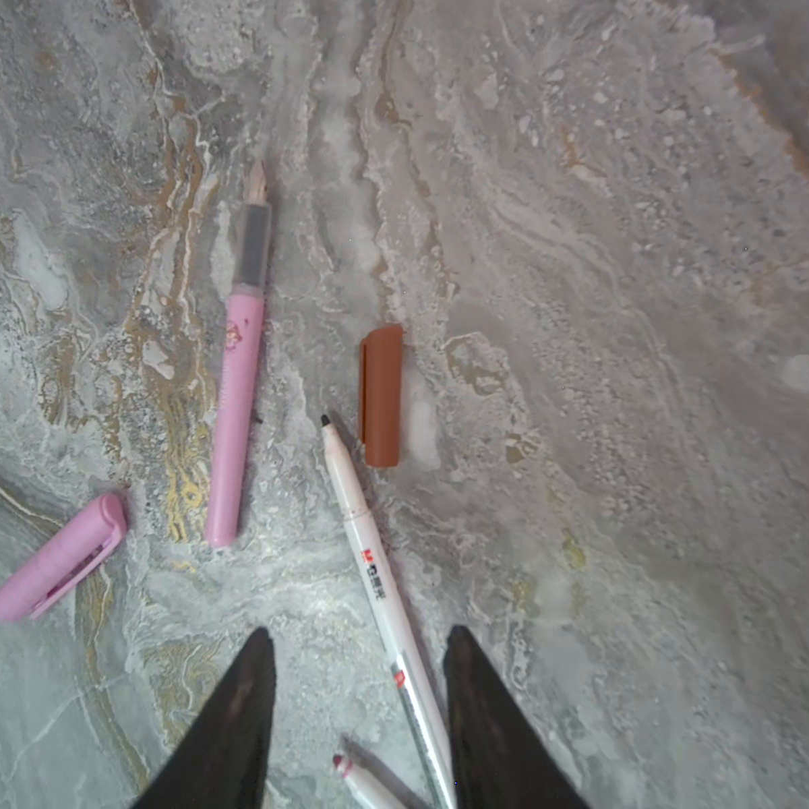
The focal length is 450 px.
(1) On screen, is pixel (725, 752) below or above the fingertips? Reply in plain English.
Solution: Pixel (725, 752) appears below the fingertips in the photo.
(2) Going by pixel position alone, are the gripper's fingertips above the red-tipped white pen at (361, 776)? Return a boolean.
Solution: True.
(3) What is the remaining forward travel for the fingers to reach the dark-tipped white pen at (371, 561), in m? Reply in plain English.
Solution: To be level with the dark-tipped white pen at (371, 561), the gripper must still advance 0.045 m.
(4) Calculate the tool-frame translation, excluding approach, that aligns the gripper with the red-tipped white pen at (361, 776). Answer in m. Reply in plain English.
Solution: In the end effector's frame, pointing the fingers straight at the red-tipped white pen at (361, 776) calls for a shift of 0.002 m to the right and 0.084 m down.
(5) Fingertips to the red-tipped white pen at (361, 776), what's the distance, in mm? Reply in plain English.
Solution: The distance from the fingertips to the red-tipped white pen at (361, 776) is 86 mm.
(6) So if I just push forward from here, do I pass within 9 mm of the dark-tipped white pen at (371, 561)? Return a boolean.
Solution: False
